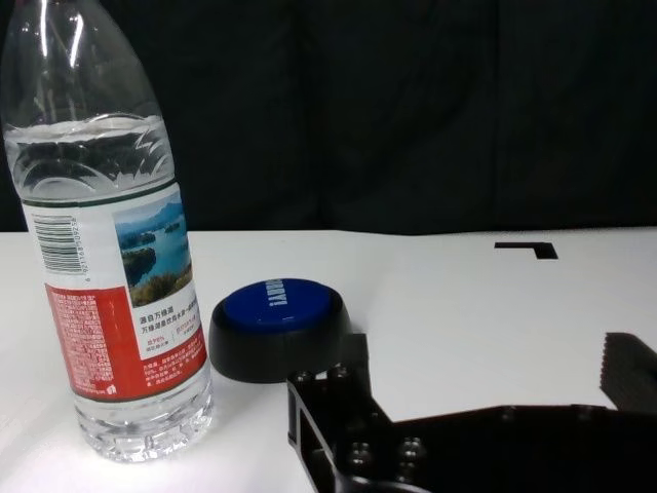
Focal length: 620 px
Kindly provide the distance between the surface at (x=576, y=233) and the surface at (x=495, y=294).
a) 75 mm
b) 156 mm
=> b
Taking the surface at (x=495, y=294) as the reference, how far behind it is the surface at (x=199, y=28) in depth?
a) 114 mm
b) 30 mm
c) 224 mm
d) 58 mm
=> a
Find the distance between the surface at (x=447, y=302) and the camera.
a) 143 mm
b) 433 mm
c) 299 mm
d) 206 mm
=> b
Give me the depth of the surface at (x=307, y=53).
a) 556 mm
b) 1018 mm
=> a
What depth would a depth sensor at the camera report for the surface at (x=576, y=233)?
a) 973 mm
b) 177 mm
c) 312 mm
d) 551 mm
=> d
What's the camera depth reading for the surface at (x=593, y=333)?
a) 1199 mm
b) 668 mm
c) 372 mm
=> c
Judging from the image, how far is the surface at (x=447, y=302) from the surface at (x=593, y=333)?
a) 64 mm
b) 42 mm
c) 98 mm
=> c
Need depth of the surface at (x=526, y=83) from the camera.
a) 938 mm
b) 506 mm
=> b
